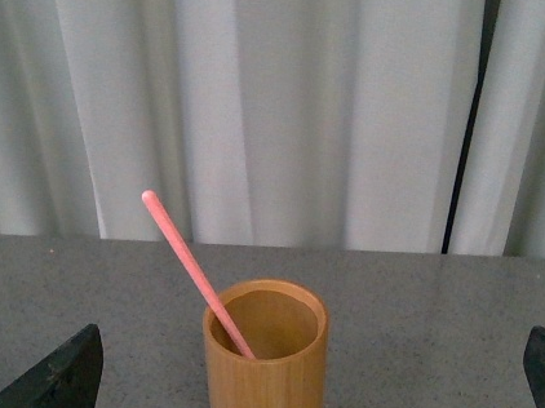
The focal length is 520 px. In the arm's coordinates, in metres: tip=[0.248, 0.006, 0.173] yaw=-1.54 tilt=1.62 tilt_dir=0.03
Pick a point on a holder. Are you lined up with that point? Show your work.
Holder: at (267, 385)
Where the gripper would land if lowered vertically: below the picture
Gap right in the picture: about -0.008 m
Gap up in the picture: about 0.147 m
Picture right, in the arm's axes = (cos(yaw), sin(yaw)) = (cos(-1.54), sin(-1.54)) = (0.031, -1.000)
Picture up, in the arm's axes = (-sin(yaw), cos(yaw)) = (1.000, 0.031)
Move = gap right * picture right + gap up * picture up = -0.008 * (0.031, -1.000) + 0.147 * (1.000, 0.031) = (0.147, 0.013) m
New position = tip + move = (0.248, 0.006) + (0.147, 0.013) = (0.395, 0.019) m
Distance to move = sqrt(0.147^2 + 0.013^2) = 0.148 m
Lined up (within 0.02 m)? 0.148 >= 0.02, so no
